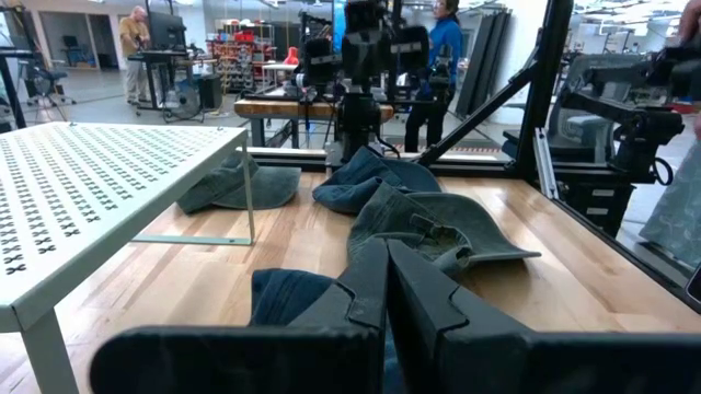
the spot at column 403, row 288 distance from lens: 0.08 meters
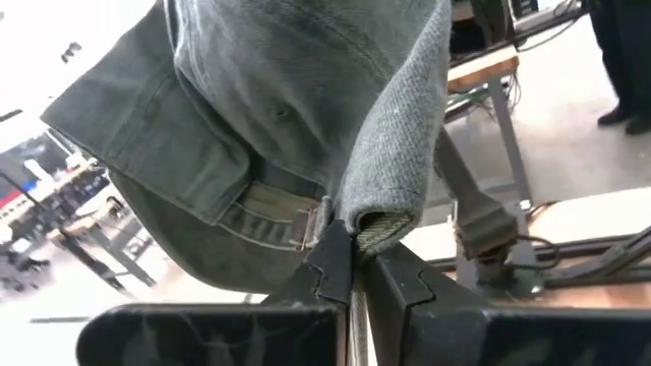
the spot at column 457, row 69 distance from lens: 1.37 meters
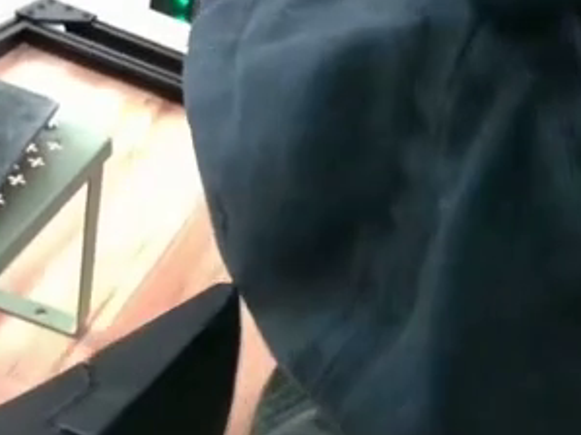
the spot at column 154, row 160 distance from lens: 0.59 meters
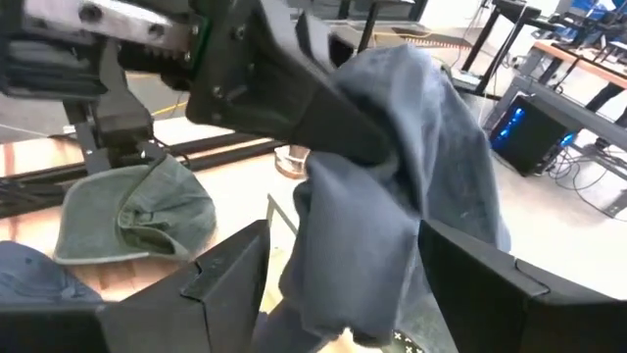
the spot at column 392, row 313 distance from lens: 0.10 meters
